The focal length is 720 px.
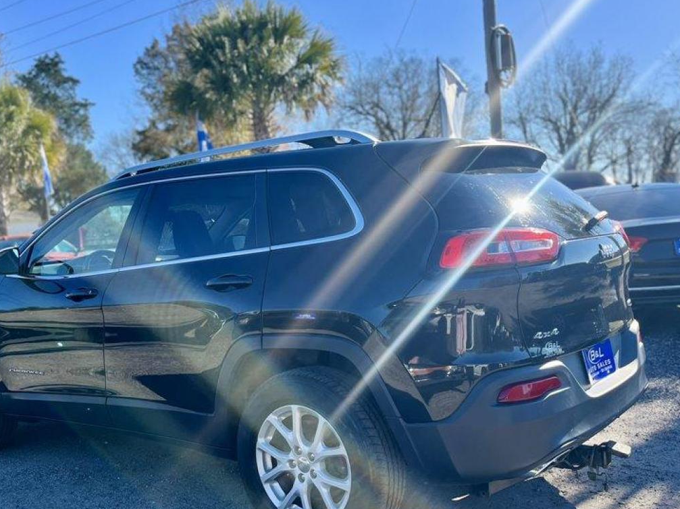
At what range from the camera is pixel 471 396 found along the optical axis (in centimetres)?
293

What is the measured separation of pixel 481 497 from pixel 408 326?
4.80 ft

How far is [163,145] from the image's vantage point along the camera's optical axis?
36.8 metres

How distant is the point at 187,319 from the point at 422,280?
4.29 ft

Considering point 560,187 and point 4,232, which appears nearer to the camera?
point 560,187

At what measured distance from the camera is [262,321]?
11.1 feet

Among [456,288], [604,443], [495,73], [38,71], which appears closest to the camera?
[456,288]

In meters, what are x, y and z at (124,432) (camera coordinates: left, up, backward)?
(1.25, -1.04, -4.11)

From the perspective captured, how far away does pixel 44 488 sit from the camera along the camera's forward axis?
13.9 feet

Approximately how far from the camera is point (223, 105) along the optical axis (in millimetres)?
17056

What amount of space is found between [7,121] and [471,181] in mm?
21774

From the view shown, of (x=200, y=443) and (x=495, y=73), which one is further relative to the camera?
(x=495, y=73)

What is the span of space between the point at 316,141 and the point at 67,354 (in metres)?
2.00

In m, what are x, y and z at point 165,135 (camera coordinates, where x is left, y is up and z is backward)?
(8.91, 6.11, -36.54)

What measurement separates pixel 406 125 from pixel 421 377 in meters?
30.3

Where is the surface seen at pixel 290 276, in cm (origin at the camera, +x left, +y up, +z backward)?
(23, -10, -335)

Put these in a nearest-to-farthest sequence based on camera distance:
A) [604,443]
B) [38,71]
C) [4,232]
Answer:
[604,443] → [4,232] → [38,71]

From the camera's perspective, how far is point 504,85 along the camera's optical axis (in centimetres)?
1141

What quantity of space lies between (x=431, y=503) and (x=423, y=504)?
0.56m

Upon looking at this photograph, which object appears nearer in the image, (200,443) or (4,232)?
(200,443)

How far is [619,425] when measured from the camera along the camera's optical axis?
5.07 meters

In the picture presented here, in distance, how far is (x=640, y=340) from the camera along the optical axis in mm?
3957

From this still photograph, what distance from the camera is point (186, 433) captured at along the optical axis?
3768mm
